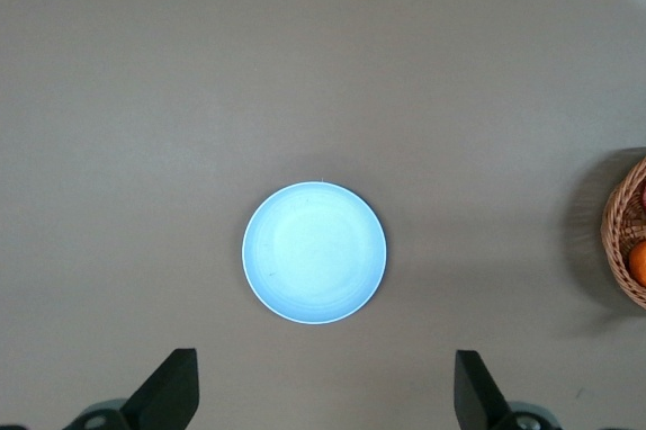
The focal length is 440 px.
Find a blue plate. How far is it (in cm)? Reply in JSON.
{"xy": [313, 244], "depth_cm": 61.6}
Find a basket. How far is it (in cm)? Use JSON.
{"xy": [628, 225], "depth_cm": 62.0}
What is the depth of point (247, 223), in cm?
62.0
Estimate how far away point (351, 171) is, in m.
0.62
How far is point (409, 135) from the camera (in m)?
0.62
